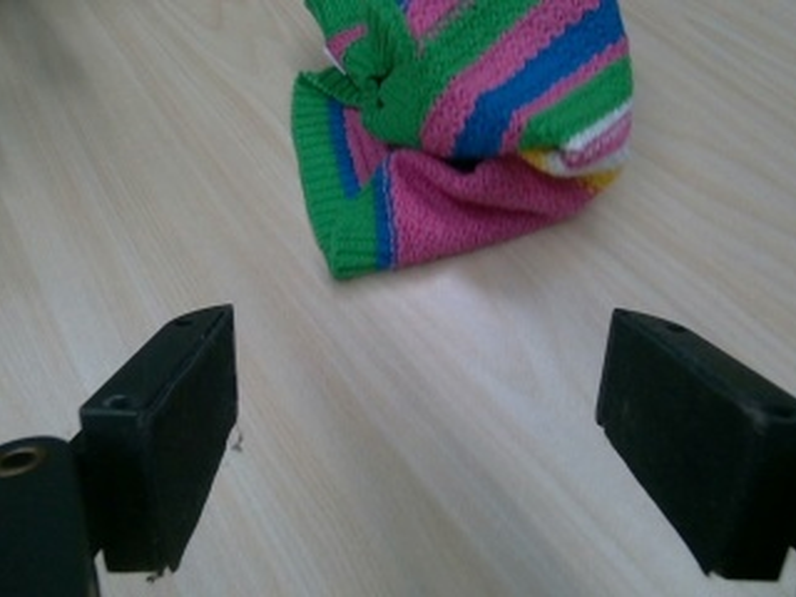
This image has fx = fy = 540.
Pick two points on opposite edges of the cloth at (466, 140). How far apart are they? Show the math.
Actual size: about 13.5 cm
Edge pixels: (294, 140), (628, 140)
Size in the image = 628 - 294 = 334 px
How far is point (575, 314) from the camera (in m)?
0.20
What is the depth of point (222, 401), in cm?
8.7
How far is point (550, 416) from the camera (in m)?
0.18
